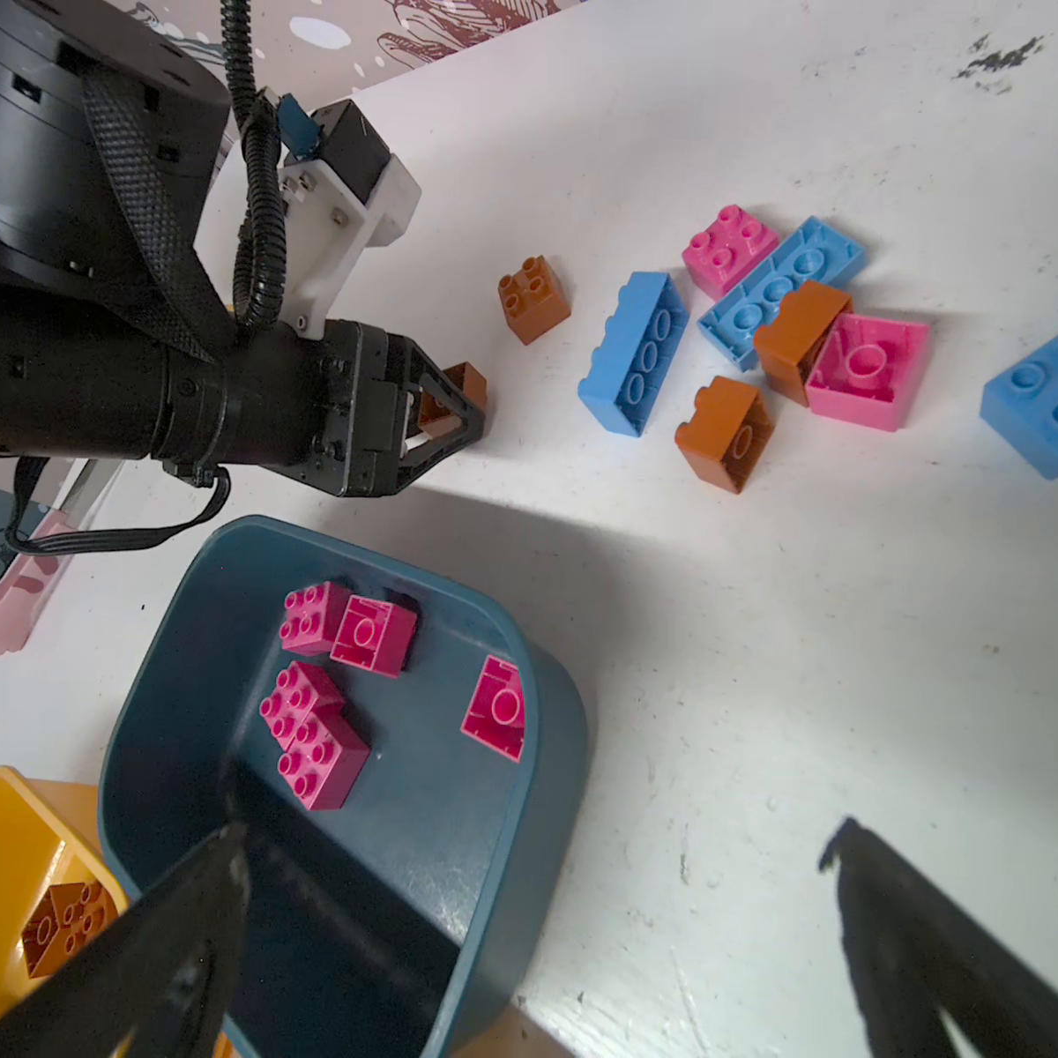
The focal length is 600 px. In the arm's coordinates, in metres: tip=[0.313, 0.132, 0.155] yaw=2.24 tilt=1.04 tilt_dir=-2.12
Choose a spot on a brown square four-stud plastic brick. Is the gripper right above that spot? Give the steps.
Brown square four-stud plastic brick: at (531, 292)
Where the gripper would land: (749, 847)
Offset right in the image ≈ -0.068 m
Offset up in the image ≈ 0.251 m
Image right, in the arm's axes = (cos(yaw), sin(yaw)) = (cos(2.24), sin(2.24)) = (-0.620, 0.784)
Image up, in the arm's axes = (-sin(yaw), cos(yaw)) = (-0.784, -0.620)
Move = offset right × image right + offset up × image up = -0.068 × (-0.620, 0.784) + 0.251 × (-0.784, -0.620) = (-0.155, -0.209) m
New position = tip + move = (0.313, 0.132) + (-0.155, -0.209) = (0.158, -0.077) m
Distance to move = √((-0.155)² + (-0.209)²) = 0.260 m
Lined up (within 0.02 m)? 0.260 ≥ 0.02, so no
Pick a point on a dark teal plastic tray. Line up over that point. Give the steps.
Dark teal plastic tray: at (401, 890)
Where the gripper would land: (749, 847)
Offset right in the image ≈ -0.153 m
Offset up in the image ≈ -0.015 m
Image right, in the arm's axes = (cos(yaw), sin(yaw)) = (cos(2.24), sin(2.24)) = (-0.620, 0.784)
Image up, in the arm's axes = (-sin(yaw), cos(yaw)) = (-0.784, -0.620)
Move = offset right × image right + offset up × image up = -0.153 × (-0.620, 0.784) + (-0.015) × (-0.784, -0.620) = (0.107, -0.111) m
New position = tip + move = (0.313, 0.132) + (0.107, -0.111) = (0.420, 0.021) m
Distance to move = √(0.107² + (-0.111)²) = 0.154 m
Already lined up (within 0.02 m)? 0.154 ≥ 0.02, so no
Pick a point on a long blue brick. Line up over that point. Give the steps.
Long blue brick: at (819, 255)
Where the gripper would land: (749, 847)
Offset right in the image ≈ 0.068 m
Offset up in the image ≈ 0.212 m
Image right, in the arm's axes = (cos(yaw), sin(yaw)) = (cos(2.24), sin(2.24)) = (-0.620, 0.784)
Image up, in the arm's axes = (-sin(yaw), cos(yaw)) = (-0.784, -0.620)
Move = offset right × image right + offset up × image up = 0.068 × (-0.620, 0.784) + 0.212 × (-0.784, -0.620) = (-0.208, -0.078) m
New position = tip + move = (0.313, 0.132) + (-0.208, -0.078) = (0.105, 0.054) m
Distance to move = √((-0.208)² + (-0.078)²) = 0.222 m
Already lined up (within 0.02 m)? 0.222 ≥ 0.02, so no
